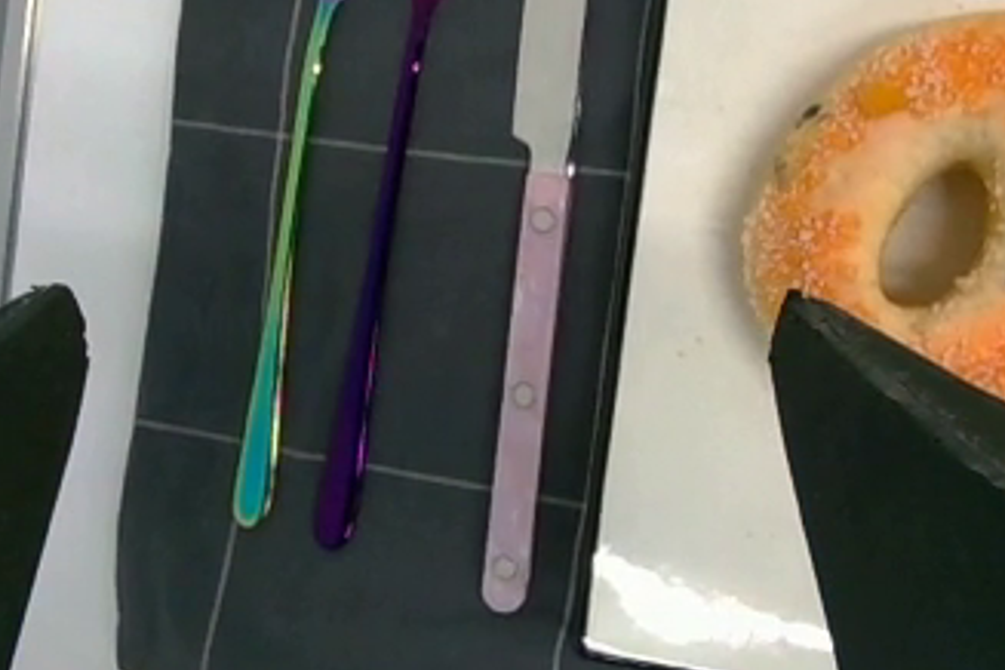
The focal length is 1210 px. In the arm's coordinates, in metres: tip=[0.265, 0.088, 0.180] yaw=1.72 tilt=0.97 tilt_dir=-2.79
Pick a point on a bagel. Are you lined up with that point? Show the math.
Bagel: pixel (966, 204)
Where the gripper would land if lowered vertically: (629, 286)
Error right in the picture: about 0.078 m
Error up in the picture: about 0.018 m
Picture right, in the arm's axes = (cos(yaw), sin(yaw)) = (cos(1.72), sin(1.72)) = (-0.149, 0.989)
Picture up, in the arm's axes = (-sin(yaw), cos(yaw)) = (-0.989, -0.149)
Move = error right * picture right + error up * picture up = 0.078 * (-0.149, 0.989) + 0.018 * (-0.989, -0.149) = (-0.029, 0.074) m
Goal = tip + move = (0.265, 0.088) + (-0.029, 0.074) = (0.236, 0.162) m
Length of the move = sqrt((-0.029)^2 + 0.074^2) = 0.079 m
Lined up (within 0.02 m)? 0.079 >= 0.02, so no
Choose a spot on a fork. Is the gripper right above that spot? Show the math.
Fork: pixel (290, 173)
Where the gripper would land if lowered vertically: (629, 286)
Error right in the picture: about -0.095 m
Error up in the picture: about 0.032 m
Picture right, in the arm's axes = (cos(yaw), sin(yaw)) = (cos(1.72), sin(1.72)) = (-0.149, 0.989)
Picture up, in the arm's axes = (-sin(yaw), cos(yaw)) = (-0.989, -0.149)
Move = error right * picture right + error up * picture up = -0.095 * (-0.149, 0.989) + 0.032 * (-0.989, -0.149) = (-0.017, -0.099) m
Goal = tip + move = (0.265, 0.088) + (-0.017, -0.099) = (0.248, -0.011) m
Length of the move = sqrt((-0.017)^2 + (-0.099)^2) = 0.100 m
Lined up (within 0.02 m)? 0.100 >= 0.02, so no
